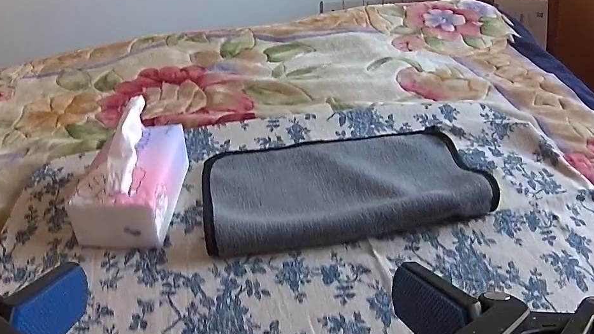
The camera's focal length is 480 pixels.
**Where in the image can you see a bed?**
x=430, y=72

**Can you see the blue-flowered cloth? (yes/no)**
Yes.

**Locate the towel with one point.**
x=344, y=190

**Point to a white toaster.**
The camera can't see the white toaster from here.

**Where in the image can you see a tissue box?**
x=134, y=190

